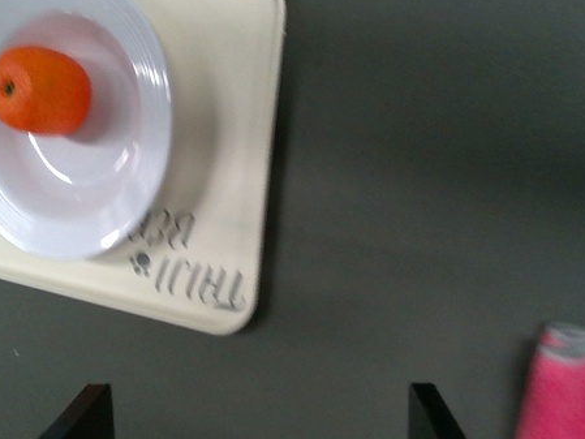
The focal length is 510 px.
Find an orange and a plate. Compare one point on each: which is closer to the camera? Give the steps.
Orange: at (39, 89), depth ≈ 36.4 cm
Plate: at (60, 220), depth ≈ 41.7 cm
Depths: 36.4 < 41.7
Closer to the camera: orange
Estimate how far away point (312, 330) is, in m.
0.367
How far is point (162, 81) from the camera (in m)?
0.345
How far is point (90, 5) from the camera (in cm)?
37.1
